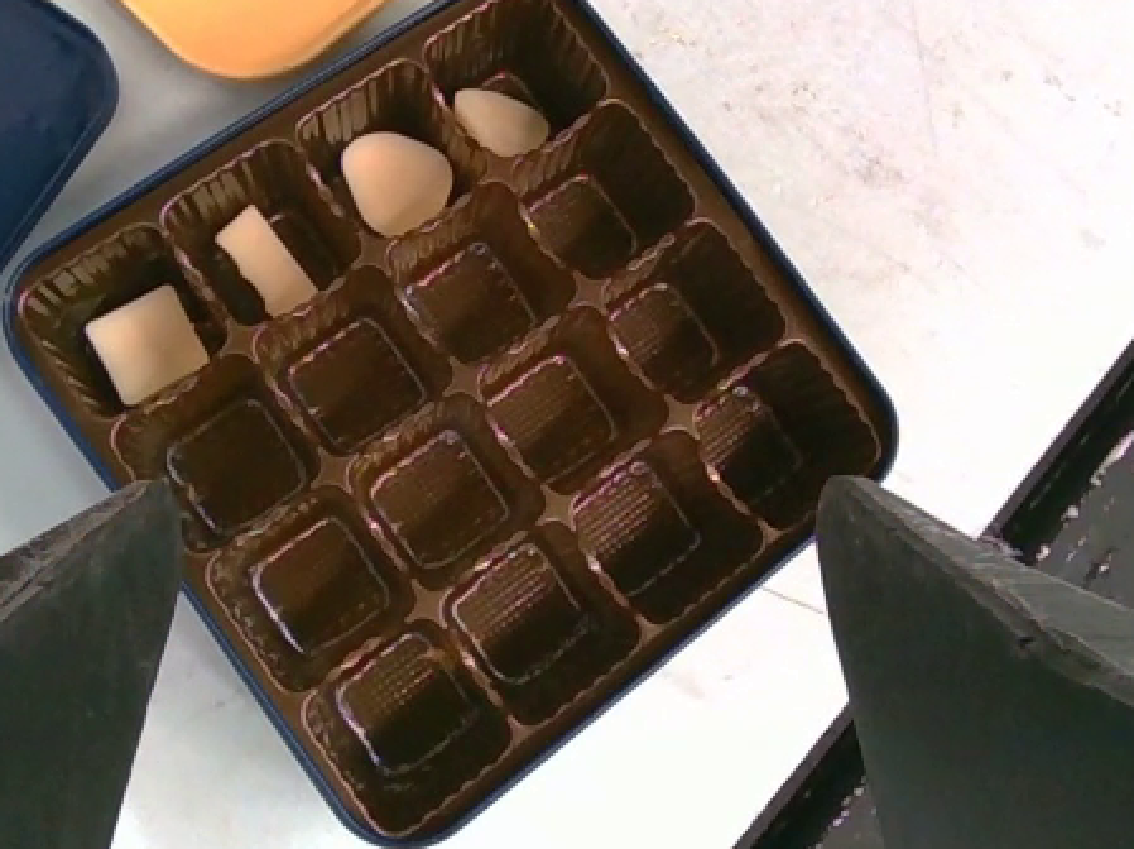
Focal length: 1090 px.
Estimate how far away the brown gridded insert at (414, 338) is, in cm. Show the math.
Real span ≈ 18.0 cm
Opposite edges: (255, 126), (655, 659)
Span in pixels = √((655 - 255)² + (659 - 126)²) = 666 px
Distance from the camera = focal length × real span / span in pixels = 1090 × 18.0 / 666 = 29.5 cm
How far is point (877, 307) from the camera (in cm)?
36.8
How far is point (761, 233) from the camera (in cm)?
30.2
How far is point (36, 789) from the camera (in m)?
0.103
